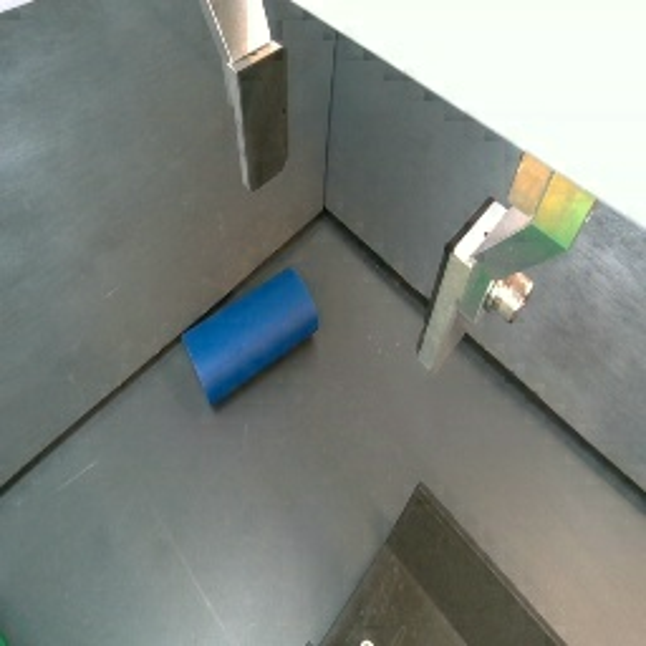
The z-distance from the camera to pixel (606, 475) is 29.0 cm.
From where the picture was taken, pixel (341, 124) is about 39.9 cm away.
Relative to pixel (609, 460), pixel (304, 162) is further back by 9.7 cm.
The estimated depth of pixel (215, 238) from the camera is 34.9 cm.
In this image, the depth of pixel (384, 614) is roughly 24.2 cm.
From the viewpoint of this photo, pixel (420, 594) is 24.7 cm away.
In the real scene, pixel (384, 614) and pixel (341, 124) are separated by 32.7 cm, point to point.
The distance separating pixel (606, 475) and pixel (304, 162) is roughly 32.3 cm.
